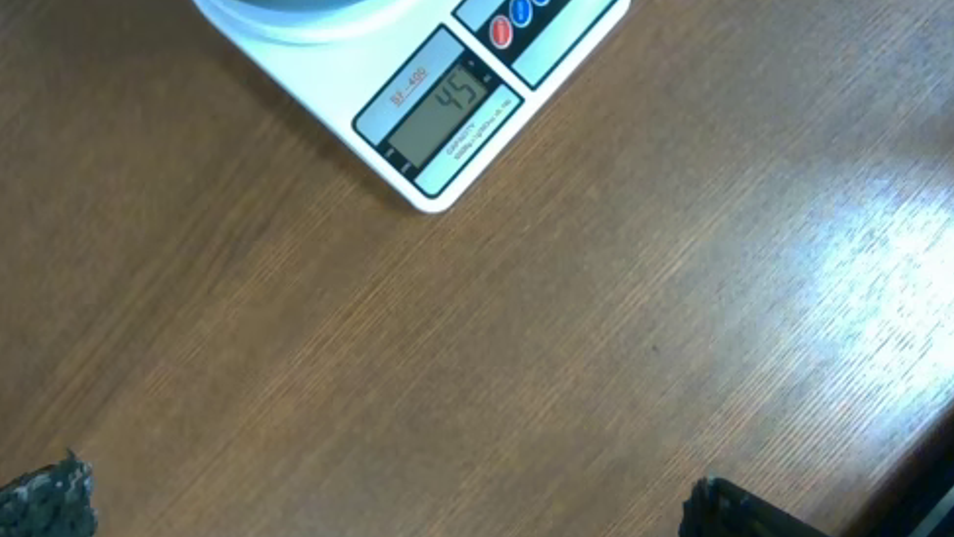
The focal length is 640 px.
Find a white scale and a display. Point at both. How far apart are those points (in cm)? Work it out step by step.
White scale: pixel (424, 67), depth: about 30.9 cm
Display: pixel (459, 95), depth: about 31.0 cm
Gap in the image plane: about 2.2 cm
Depth gap = 31.0 - 30.9 = 0.1 cm
Straight-line distance = sqrt(gap in the image plane^2 + depth gap^2) = sqrt(2.2^2 + 0.1^2) = 2.2 cm
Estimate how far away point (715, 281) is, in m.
0.32
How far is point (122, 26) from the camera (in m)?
0.34
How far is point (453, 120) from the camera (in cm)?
31.0
